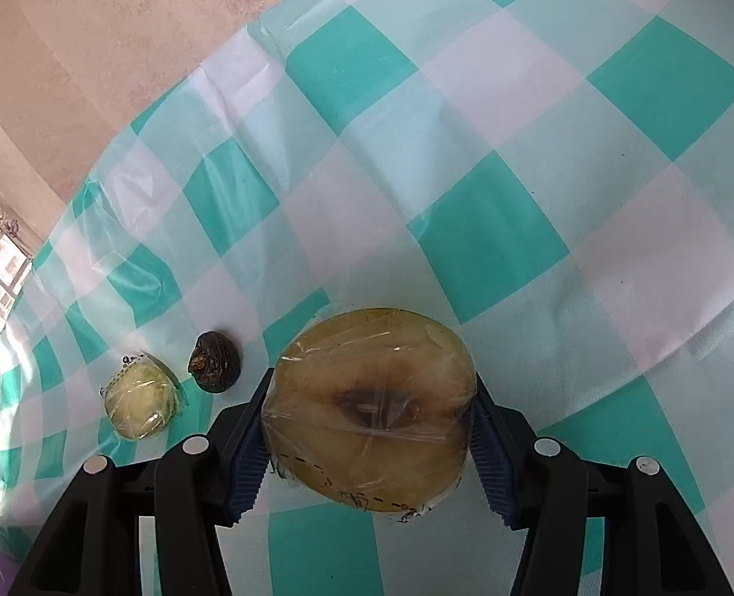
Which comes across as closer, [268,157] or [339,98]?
[339,98]

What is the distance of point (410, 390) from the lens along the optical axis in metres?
0.095

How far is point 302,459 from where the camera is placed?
89mm

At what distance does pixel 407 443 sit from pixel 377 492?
0.016 meters

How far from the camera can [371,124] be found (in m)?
0.162

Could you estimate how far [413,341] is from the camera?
101mm

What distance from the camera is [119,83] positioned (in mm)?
551

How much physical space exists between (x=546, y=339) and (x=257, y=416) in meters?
0.105

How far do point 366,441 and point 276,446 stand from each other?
25 mm

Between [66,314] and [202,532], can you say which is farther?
[66,314]

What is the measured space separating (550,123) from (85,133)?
0.938 meters

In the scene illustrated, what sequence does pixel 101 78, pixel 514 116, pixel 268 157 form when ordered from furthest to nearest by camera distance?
1. pixel 101 78
2. pixel 268 157
3. pixel 514 116

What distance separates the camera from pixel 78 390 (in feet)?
0.912

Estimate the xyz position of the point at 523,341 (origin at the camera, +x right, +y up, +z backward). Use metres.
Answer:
(0.060, -0.017, -0.130)

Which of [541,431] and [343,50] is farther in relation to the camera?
[343,50]

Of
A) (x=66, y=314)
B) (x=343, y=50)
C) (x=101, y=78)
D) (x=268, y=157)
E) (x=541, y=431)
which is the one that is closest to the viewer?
(x=541, y=431)

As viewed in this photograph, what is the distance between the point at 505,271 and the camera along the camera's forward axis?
0.143m

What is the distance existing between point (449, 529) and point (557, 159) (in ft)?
0.484

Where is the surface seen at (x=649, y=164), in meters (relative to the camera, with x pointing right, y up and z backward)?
(0.104, 0.048, -0.095)

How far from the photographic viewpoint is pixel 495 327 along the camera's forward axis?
0.459 ft

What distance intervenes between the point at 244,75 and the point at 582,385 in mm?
229

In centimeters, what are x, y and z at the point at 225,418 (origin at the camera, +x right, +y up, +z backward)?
(-3.9, -3.3, -9.0)

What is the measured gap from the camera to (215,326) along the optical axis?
0.237 metres
